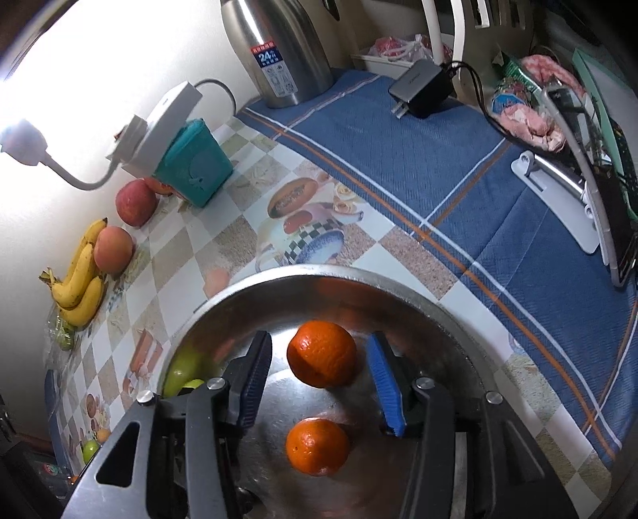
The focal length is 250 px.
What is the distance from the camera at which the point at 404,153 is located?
0.20 metres

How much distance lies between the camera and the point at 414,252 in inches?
6.38

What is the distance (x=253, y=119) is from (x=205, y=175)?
164 millimetres

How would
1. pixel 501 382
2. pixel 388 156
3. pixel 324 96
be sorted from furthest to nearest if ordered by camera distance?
pixel 324 96, pixel 388 156, pixel 501 382

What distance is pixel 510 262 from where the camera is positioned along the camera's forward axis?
134 millimetres

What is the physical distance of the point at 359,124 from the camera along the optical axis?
0.24m

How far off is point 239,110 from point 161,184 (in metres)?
0.21

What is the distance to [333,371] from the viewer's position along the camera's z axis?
12.1cm

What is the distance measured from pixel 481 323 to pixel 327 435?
0.11 metres

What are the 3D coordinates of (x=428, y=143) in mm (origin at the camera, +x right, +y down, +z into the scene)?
(108, -129, 198)

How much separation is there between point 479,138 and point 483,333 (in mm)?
197

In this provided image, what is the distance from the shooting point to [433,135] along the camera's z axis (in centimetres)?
20.1

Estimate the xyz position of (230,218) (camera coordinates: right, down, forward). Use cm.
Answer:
(-9.1, -5.8, 23.8)

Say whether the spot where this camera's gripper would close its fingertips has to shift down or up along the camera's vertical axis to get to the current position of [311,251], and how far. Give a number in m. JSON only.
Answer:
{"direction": "up", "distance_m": 0.055}

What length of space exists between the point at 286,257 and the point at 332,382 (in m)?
0.10

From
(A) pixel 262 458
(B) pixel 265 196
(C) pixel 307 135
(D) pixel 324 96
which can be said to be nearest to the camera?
(A) pixel 262 458

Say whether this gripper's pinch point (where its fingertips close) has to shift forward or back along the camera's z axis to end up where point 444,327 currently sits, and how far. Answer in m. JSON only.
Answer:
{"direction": "back", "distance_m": 0.021}

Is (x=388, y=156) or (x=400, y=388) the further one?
(x=388, y=156)

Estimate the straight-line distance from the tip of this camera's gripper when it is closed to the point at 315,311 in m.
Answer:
0.03

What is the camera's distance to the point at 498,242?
143mm

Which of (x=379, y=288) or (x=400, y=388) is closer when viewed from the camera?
(x=400, y=388)

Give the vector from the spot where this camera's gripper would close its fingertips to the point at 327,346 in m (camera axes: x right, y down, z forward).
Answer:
(0.004, 0.000, -0.007)

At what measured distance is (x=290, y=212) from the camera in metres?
0.21

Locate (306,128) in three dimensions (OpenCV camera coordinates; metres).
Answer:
(-0.015, -0.182, 0.266)

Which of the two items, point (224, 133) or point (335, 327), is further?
point (224, 133)

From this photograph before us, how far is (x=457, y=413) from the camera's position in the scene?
61 mm
